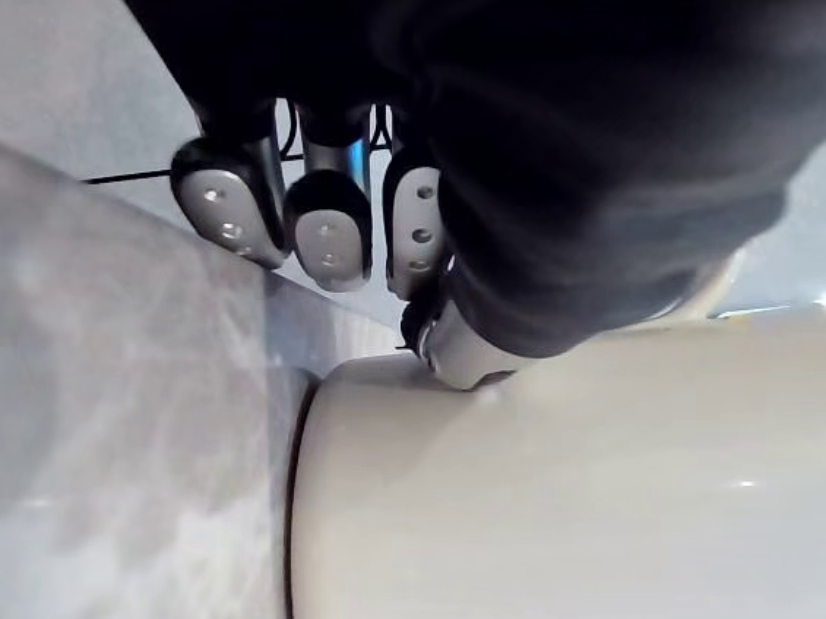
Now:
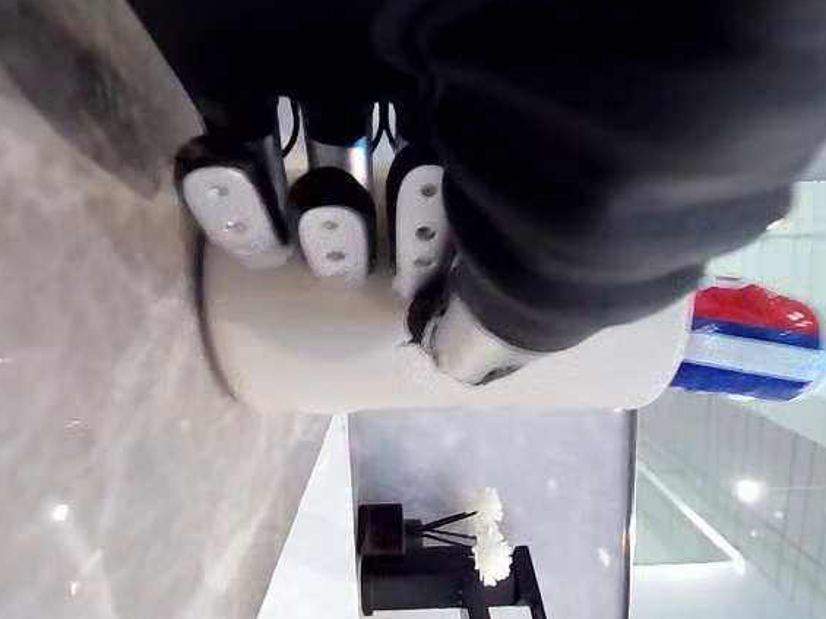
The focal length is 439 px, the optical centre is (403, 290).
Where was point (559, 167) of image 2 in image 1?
on the gripper
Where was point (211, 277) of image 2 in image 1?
[333, 554]
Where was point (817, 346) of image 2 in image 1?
out of view
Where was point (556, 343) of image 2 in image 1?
on the gripper
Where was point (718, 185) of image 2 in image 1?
on the gripper
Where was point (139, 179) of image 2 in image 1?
moved
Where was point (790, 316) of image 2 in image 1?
out of view
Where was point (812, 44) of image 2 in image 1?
on the gripper
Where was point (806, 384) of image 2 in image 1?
out of view
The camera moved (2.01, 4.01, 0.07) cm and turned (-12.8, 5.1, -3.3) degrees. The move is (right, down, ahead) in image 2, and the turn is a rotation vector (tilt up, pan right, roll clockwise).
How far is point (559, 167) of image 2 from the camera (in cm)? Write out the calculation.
Same point in image 1: it moves with the camera, so can't triangulate
Depth by eye ~ 4.7 cm
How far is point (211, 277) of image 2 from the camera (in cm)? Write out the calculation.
Same point in image 1: (333, 554)
Lens distortion: small
With the camera's turn undone = (333, 554) rotated by (12.8, -5.1, 3.3) degrees = (290, 433)
Disparity in y = 433 - 277 = 156 px
Pixels from centre = 433 - 290 = 143 px
Depth = (focal length * move down - pixels from centre * move ahead) / disparity = (439 * 4.01 - 143 * 0.07) / 156 = (1760.39 - 10.01) / 156 = 1750.38 / 156 = 11.2 cm
